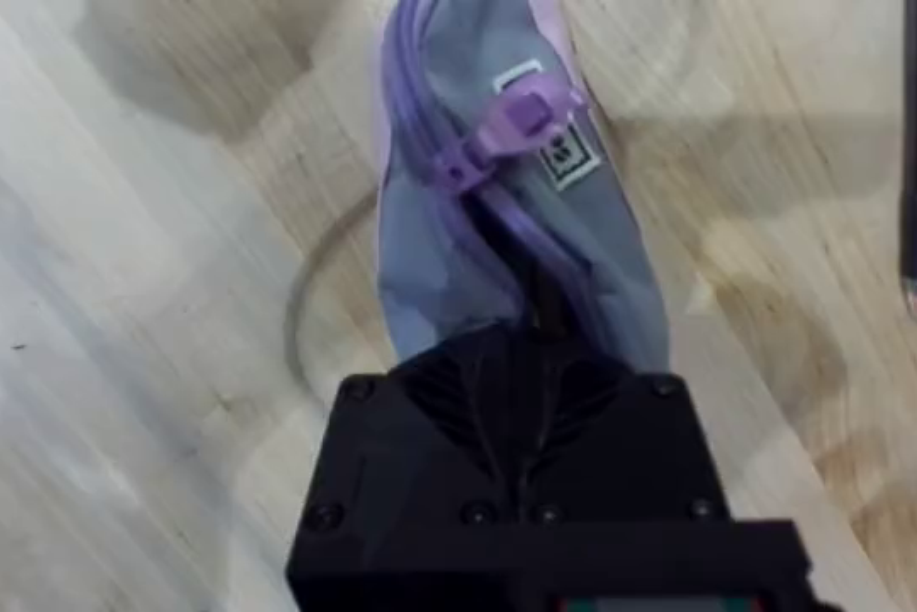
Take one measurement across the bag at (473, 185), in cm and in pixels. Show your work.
Real span ≈ 7.4 cm
Edge pixels: (382, 185), (618, 185)
Span in pixels = 618 − 382 = 236 px
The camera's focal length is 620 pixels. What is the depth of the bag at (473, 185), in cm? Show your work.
Depth = focal length × real span ÷ span in pixels = 620 × 7.4 ÷ 236 = 19.4 cm
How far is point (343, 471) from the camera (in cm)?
13.8
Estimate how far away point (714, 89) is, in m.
0.24
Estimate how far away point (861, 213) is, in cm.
24.7
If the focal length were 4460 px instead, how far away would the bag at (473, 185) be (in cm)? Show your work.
Depth = focal length × real span ÷ span in pixels = 4460 × 7.4 ÷ 236 = 139.8 cm
